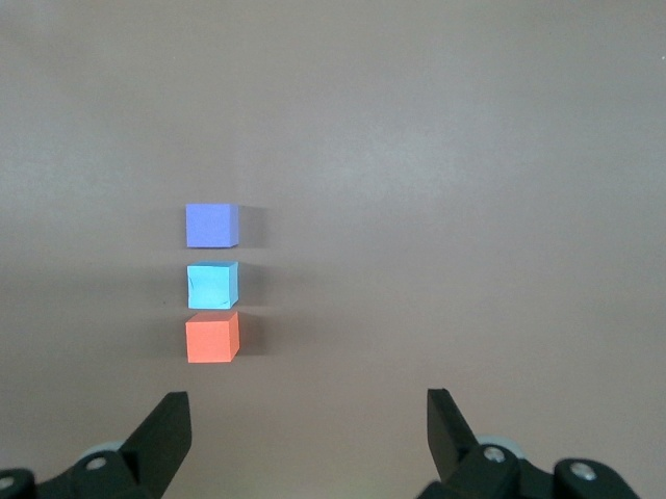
The range from the camera to the orange block at <211, 332> is 57 centimeters.
The gap from the gripper tips to the blue block at <213, 280> is around 43 centimeters.
With respect to the fingers, the orange block at <211, 332> is located on the left.
